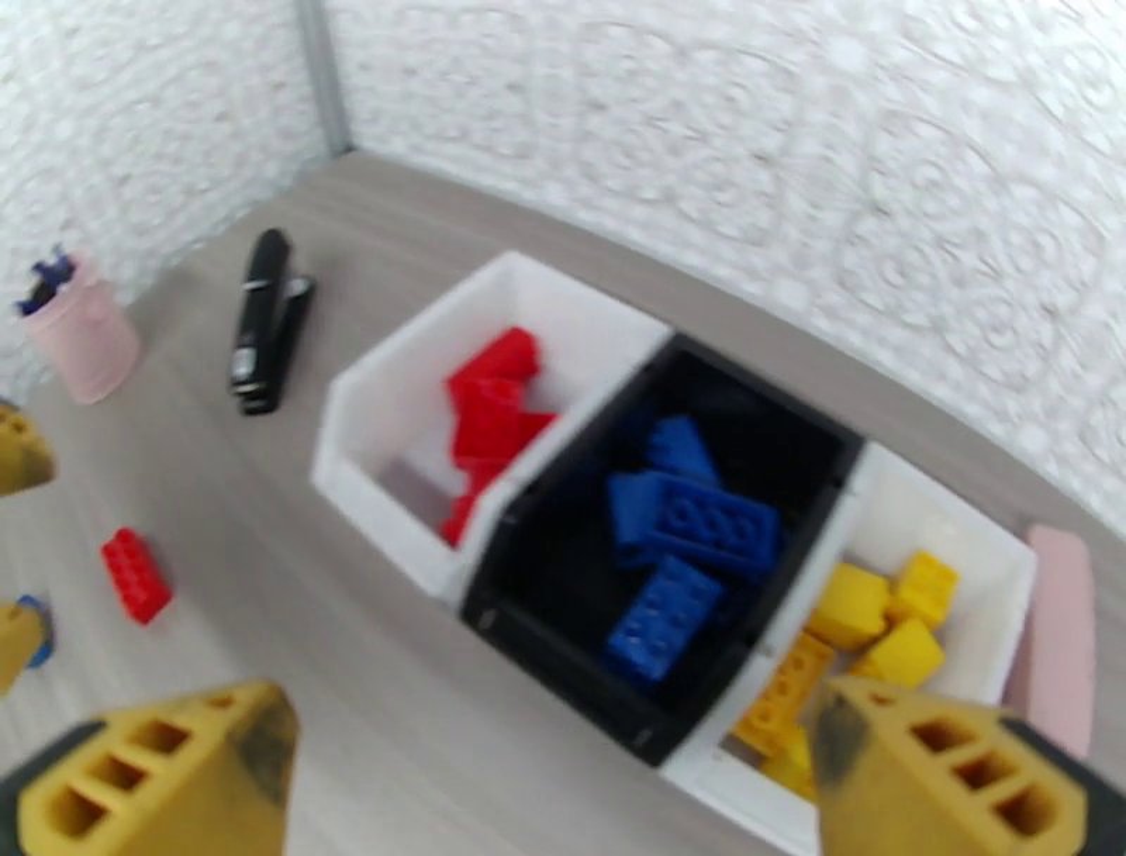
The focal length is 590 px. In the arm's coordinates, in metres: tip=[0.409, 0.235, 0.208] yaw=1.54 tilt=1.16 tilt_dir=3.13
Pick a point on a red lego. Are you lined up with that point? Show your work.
Red lego: pixel (142, 593)
Going straight down, the gripper lands at: (582, 794)
Gap right in the image ≈ -0.270 m
Gap up in the image ≈ 0.086 m
Image right, in the arm's axes = (cos(yaw), sin(yaw)) = (cos(1.54), sin(1.54)) = (0.031, 1.000)
Image up, in the arm's axes = (-sin(yaw), cos(yaw)) = (-1.000, 0.031)
Move = gap right × image right + gap up × image up = -0.270 × (0.031, 1.000) + 0.086 × (-1.000, 0.031) = (-0.094, -0.267) m
New position = tip + move = (0.409, 0.235) + (-0.094, -0.267) = (0.315, -0.032) m
Distance to move = √((-0.094)² + (-0.267)²) = 0.283 m
Lined up (within 0.02 m)? 0.283 ≥ 0.02, so no
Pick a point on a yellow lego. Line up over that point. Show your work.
Yellow lego: pixel (846, 620)
Going straight down, the gripper lands at: (582, 794)
Gap right in the image ≈ 0.134 m
Gap up in the image ≈ 0.069 m
Image right, in the arm's axes = (cos(yaw), sin(yaw)) = (cos(1.54), sin(1.54)) = (0.031, 1.000)
Image up, in the arm's axes = (-sin(yaw), cos(yaw)) = (-1.000, 0.031)
Move = gap right × image right + gap up × image up = 0.134 × (0.031, 1.000) + 0.069 × (-1.000, 0.031) = (-0.065, 0.136) m
New position = tip + move = (0.409, 0.235) + (-0.065, 0.136) = (0.344, 0.371) m
Distance to move = √((-0.065)² + 0.136²) = 0.151 m
Lined up before the move (within 0.02 m)? 0.151 ≥ 0.02, so no
